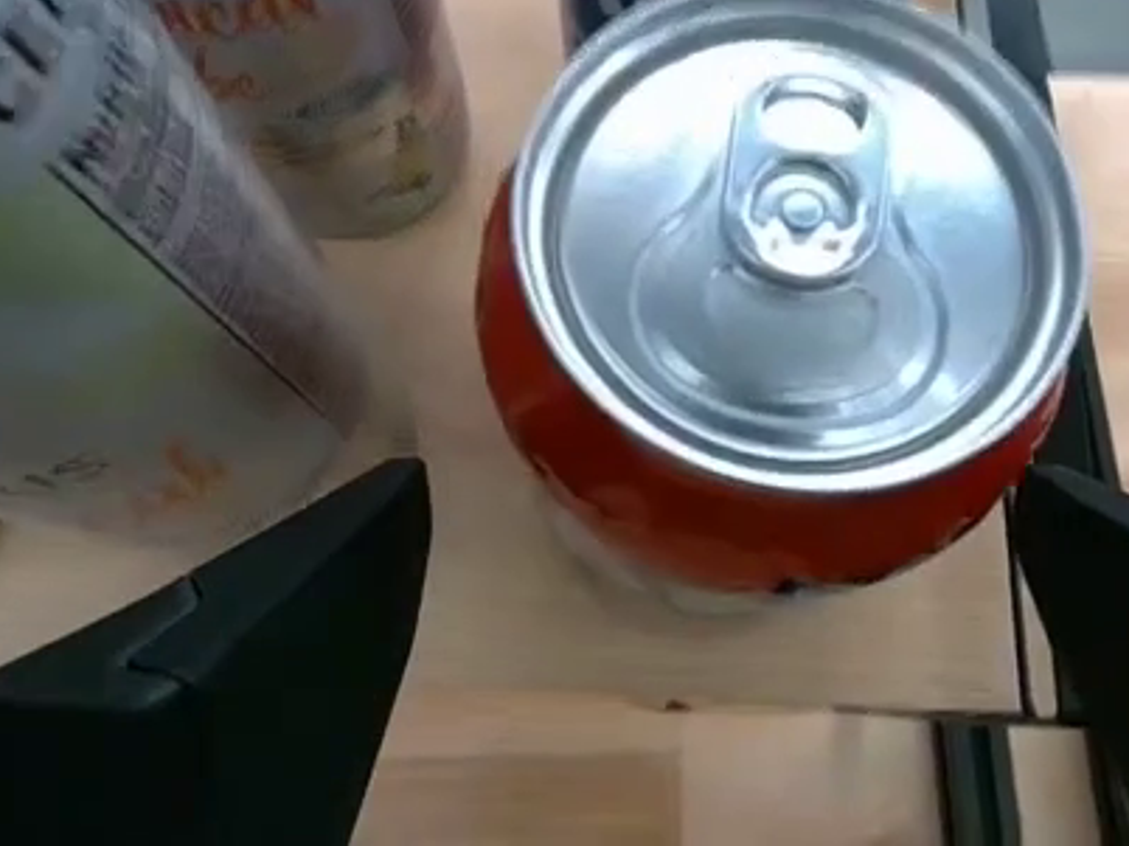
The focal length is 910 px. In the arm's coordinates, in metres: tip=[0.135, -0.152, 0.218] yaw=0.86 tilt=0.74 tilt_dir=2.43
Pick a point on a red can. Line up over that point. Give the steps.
Red can: pixel (790, 282)
Spot straight below the gripper: (748, 496)
Error right in the image ≈ 0.003 m
Error up in the image ≈ 0.015 m
Image right, in the arm's axes = (cos(yaw), sin(yaw)) = (cos(0.86), sin(0.86)) = (0.652, 0.758)
Image up, in the arm's axes = (-sin(yaw), cos(yaw)) = (-0.758, 0.652)
Move = error right * image right + error up * image up = 0.003 * (0.652, 0.758) + 0.015 * (-0.758, 0.652) = (-0.009, 0.012) m
Target = tip + move = (0.135, -0.152) + (-0.009, 0.012) = (0.126, -0.140) m
Distance to move = sqrt((-0.009)^2 + 0.012^2) = 0.015 m
Lined up to begin with (within 0.02 m)? 0.015 < 0.02, so yes
